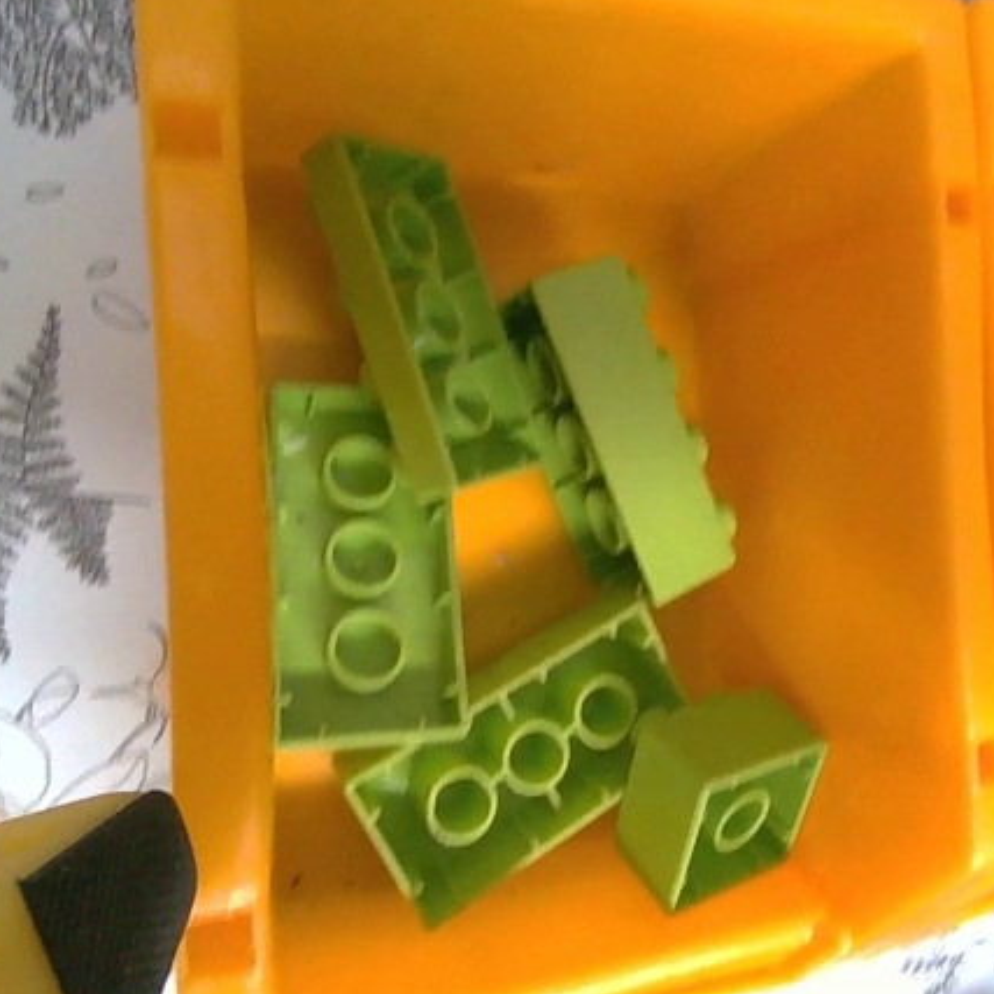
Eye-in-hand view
Would the lime green lego at pixel (727, 767) be left of centre in a horizontally flipped copy of this image? yes
Does the lime green lego at pixel (727, 767) lie within pixel columns width / 2 to width? yes
Would a person facing the camera need to reach to their left to get the lime-brick bin at pixel (743, 124)? yes
